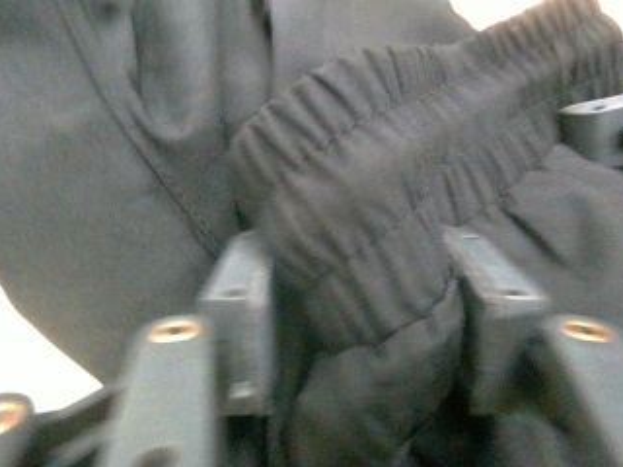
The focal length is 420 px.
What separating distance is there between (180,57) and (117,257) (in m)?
0.070

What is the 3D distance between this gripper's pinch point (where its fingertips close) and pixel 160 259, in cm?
5.3

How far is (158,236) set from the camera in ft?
0.390

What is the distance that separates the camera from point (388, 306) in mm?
86

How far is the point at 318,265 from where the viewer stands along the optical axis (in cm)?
8.9

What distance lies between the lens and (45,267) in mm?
112

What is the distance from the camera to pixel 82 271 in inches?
4.55

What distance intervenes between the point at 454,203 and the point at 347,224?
0.057 metres

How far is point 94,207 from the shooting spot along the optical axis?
0.117 m

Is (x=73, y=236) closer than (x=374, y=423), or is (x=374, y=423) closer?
(x=374, y=423)

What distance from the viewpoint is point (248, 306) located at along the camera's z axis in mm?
77

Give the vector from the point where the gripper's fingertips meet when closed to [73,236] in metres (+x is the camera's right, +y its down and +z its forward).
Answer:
(-0.076, -0.007, 0.003)

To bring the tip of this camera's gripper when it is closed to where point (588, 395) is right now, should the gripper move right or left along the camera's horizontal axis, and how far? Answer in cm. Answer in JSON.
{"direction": "right", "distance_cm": 2.4}

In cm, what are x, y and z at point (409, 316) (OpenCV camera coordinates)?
(2.0, 1.7, 8.5)

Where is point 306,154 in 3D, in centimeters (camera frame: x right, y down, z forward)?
(-0.1, -1.8, 9.5)

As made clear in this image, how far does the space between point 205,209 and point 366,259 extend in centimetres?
5.5

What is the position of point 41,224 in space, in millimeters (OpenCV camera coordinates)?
(-72, -2, 113)

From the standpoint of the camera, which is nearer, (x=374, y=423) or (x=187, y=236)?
(x=374, y=423)

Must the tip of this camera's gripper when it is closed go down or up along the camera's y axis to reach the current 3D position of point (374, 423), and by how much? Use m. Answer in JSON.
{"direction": "down", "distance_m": 0.030}

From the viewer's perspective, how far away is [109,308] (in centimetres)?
11.5

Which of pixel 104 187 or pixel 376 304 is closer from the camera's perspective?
pixel 376 304

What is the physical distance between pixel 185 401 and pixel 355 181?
5.6 centimetres

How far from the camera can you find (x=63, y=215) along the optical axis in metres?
0.115
